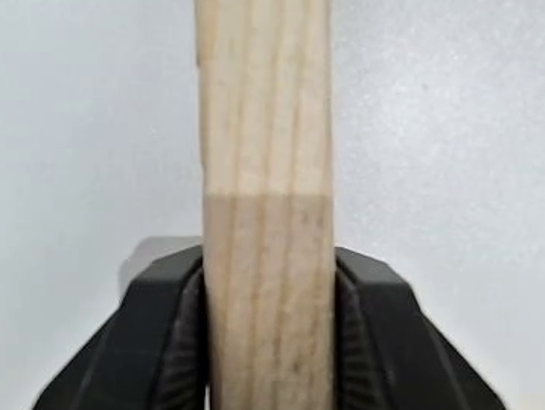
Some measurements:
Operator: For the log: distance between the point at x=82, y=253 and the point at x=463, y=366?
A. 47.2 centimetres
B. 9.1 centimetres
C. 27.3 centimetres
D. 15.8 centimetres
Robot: B
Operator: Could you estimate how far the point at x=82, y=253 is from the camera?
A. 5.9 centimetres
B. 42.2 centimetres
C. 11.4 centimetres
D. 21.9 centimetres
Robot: C
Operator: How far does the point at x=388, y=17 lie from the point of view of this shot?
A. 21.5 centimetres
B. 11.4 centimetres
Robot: B
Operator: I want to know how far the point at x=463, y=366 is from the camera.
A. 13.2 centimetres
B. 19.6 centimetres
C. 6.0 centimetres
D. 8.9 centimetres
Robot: C
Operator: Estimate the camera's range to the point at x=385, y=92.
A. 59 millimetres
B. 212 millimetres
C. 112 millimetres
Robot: C
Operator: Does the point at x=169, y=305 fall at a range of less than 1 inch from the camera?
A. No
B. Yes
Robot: A
